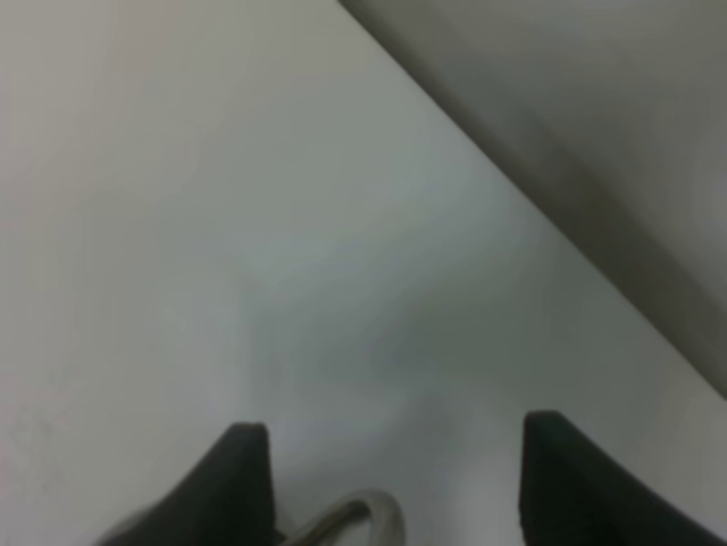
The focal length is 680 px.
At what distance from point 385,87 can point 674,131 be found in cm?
10.5

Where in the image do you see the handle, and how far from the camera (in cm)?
[369, 507], 23.4 cm

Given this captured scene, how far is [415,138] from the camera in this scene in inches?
9.84

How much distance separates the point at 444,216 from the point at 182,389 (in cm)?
11.0

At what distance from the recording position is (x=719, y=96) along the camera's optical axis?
0.731 feet

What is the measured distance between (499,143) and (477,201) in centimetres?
7.9

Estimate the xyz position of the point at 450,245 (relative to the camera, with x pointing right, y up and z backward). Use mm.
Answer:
(33, 12, -251)

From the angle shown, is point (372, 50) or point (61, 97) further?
point (372, 50)

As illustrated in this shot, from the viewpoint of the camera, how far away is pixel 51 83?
21.5 cm

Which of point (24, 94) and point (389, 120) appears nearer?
point (24, 94)

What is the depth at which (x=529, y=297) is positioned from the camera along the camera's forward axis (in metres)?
0.258

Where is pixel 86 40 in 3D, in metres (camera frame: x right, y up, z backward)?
(-0.087, 0.075, -0.219)

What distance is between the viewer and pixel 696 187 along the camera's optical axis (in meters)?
0.264

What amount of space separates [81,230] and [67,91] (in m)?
0.044

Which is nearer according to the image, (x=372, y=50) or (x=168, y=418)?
(x=168, y=418)

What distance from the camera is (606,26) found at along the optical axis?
233mm

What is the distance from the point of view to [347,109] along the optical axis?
0.243 meters

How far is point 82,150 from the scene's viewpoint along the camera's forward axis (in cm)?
21.6
